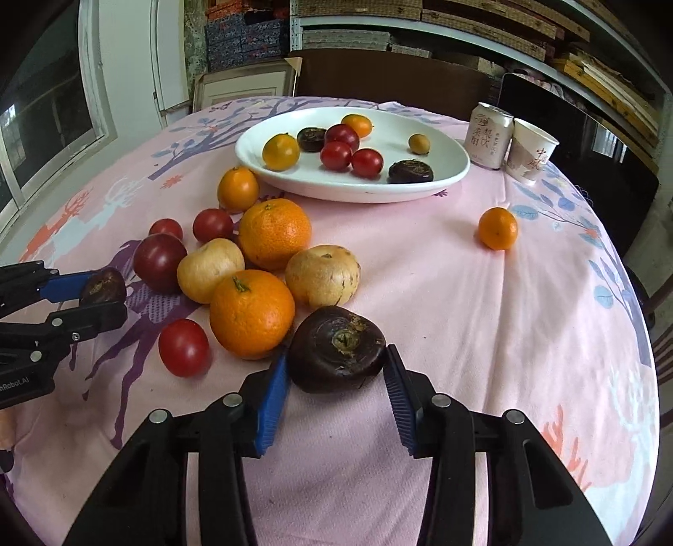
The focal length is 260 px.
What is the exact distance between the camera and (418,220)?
208 mm

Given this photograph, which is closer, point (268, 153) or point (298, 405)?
point (298, 405)

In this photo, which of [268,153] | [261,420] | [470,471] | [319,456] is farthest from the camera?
[268,153]

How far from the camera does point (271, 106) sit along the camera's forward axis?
0.439 metres

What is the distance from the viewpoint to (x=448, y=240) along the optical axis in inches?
7.68

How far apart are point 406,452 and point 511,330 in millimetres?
103

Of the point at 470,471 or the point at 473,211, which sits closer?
the point at 470,471

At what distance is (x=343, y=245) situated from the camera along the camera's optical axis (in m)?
0.185

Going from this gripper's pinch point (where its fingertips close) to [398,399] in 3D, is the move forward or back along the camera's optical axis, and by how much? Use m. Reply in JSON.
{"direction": "back", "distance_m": 0.040}

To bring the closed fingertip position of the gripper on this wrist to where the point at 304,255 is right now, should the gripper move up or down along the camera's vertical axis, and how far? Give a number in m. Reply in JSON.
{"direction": "up", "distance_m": 0.053}

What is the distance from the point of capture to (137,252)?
131 millimetres

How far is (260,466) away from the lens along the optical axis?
96 millimetres

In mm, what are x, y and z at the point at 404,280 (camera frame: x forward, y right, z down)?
(167, 43, -4)

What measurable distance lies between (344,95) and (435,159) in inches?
37.30

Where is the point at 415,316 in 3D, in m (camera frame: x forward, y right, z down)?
(0.151, 0.047, 0.018)

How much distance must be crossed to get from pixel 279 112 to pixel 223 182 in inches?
13.76

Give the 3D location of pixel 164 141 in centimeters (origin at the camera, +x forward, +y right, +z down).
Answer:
(35.4, -33.2, -27.7)

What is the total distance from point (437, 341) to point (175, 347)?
0.143 metres

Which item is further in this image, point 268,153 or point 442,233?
point 268,153

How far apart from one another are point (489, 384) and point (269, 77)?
1343 mm

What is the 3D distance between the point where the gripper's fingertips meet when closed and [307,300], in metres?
0.034

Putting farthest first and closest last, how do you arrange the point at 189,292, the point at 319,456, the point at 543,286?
the point at 543,286 → the point at 189,292 → the point at 319,456

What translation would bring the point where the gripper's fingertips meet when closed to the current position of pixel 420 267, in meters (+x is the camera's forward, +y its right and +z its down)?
(0.046, 0.057, -0.050)

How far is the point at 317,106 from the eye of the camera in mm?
428

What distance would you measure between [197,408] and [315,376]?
2.75 inches

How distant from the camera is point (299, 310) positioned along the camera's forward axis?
14.3 cm

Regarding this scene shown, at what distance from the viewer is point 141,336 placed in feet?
0.439
